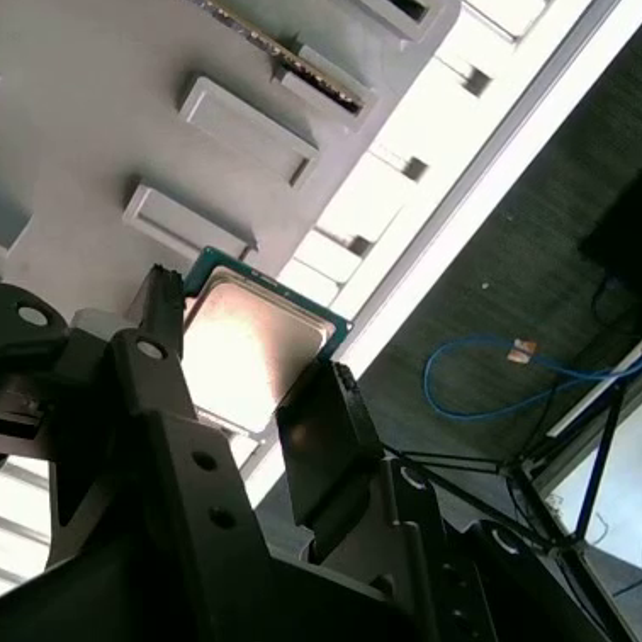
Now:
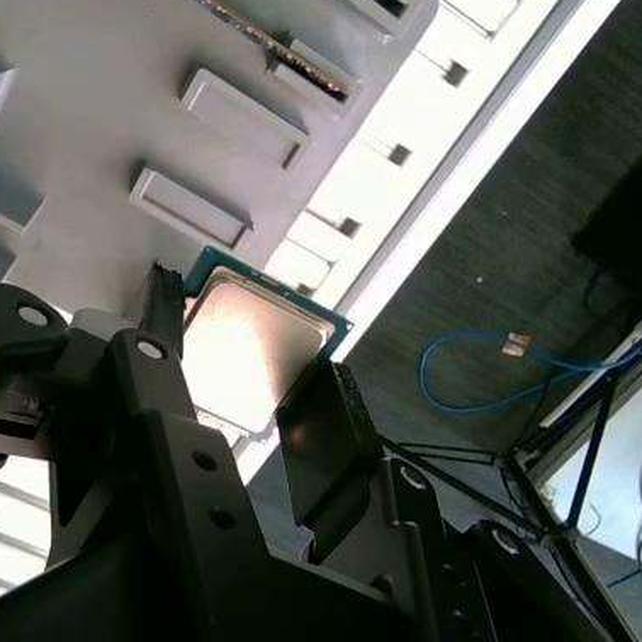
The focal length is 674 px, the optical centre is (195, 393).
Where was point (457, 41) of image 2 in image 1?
[480, 47]
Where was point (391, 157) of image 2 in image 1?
[406, 171]
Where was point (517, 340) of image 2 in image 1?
[522, 347]
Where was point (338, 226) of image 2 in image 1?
[348, 245]
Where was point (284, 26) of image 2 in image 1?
[291, 30]
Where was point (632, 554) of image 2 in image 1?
[639, 563]
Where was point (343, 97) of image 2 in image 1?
[357, 108]
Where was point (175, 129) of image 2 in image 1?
[173, 143]
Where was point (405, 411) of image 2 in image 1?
[408, 419]
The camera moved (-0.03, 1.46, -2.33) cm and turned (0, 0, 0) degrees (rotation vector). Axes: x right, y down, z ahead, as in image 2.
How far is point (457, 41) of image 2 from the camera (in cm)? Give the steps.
In image 1: (480, 47)
Lens distortion: small
Without the rotation = (480, 47) rotated by (0, 0, 0) degrees = (480, 47)
Shift in x = 480 - 457 = 23 px
Pixels from centre = 480 - 195 = 285 px
Depth = (focal length * move right - pixels from centre * move ahead) / shift = (674 * (-0.03) - 285 * (-2.33)) / 23 = (-20.22 - (-664.05)) / 23 = 643.83 / 23 = 28.0 cm
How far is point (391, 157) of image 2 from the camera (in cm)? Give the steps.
In image 1: (406, 171)
Lens distortion: small
Without the rotation = (406, 171) rotated by (0, 0, 0) degrees = (406, 171)
Shift in x = 406 - 391 = 15 px
Pixels from centre = 406 - 195 = 211 px
Depth = (focal length * move right - pixels from centre * move ahead) / shift = (674 * (-0.03) - 211 * (-2.33)) / 15 = (-20.22 - (-491.63)) / 15 = 471.41 / 15 = 31.4 cm
